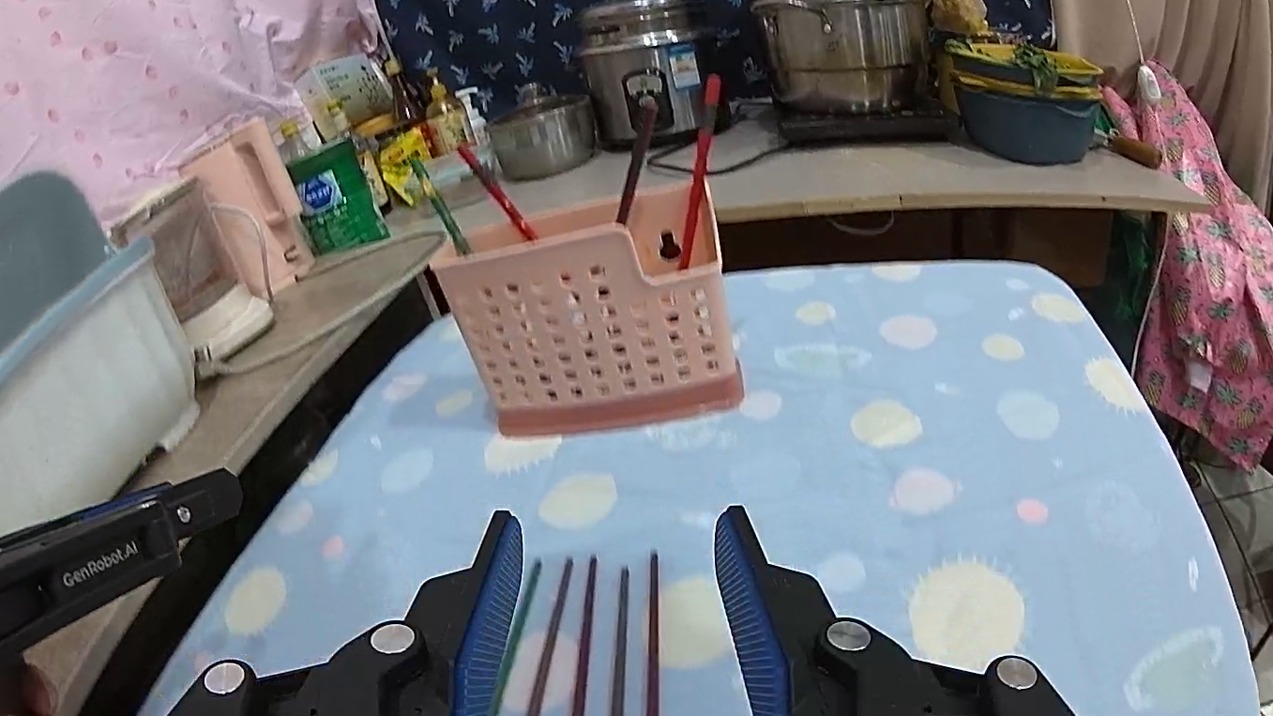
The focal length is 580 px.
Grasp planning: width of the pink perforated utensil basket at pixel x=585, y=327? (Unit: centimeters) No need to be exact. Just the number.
18
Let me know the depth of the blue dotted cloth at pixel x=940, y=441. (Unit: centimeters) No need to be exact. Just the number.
32
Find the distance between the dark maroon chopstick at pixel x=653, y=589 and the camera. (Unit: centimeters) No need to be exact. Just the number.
30
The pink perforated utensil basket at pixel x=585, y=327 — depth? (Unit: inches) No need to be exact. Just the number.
15
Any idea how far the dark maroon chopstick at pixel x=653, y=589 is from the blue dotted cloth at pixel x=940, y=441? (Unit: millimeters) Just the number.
197
